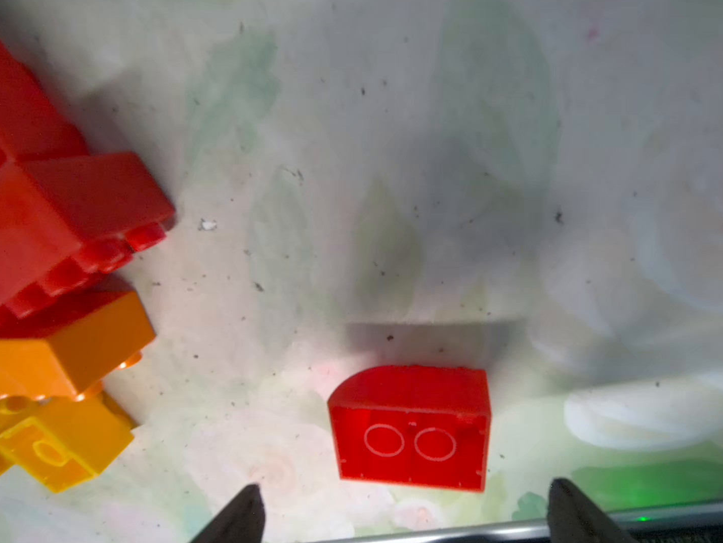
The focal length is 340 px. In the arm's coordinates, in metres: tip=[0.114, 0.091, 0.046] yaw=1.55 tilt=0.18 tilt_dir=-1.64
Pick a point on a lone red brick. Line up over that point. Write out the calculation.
Lone red brick: pixel (411, 428)
Where the gripper would land: (406, 453)
Error right in the image ≈ 0.001 m
Error up in the image ≈ 0.009 m
Image right, in the arm's axes = (cos(yaw), sin(yaw)) = (cos(1.55), sin(1.55)) = (0.021, 1.000)
Image up, in the arm's axes = (-sin(yaw), cos(yaw)) = (-1.000, 0.021)
Move = error right × image right + error up × image up = 0.001 × (0.021, 1.000) + 0.009 × (-1.000, 0.021) = (-0.009, 0.001) m
Goal = tip + move = (0.114, 0.091) + (-0.009, 0.001) = (0.105, 0.092) m
Distance to move = √((-0.009)² + 0.001²) = 0.009 m
Lined up already (within 0.02 m)? 0.009 < 0.02, so yes
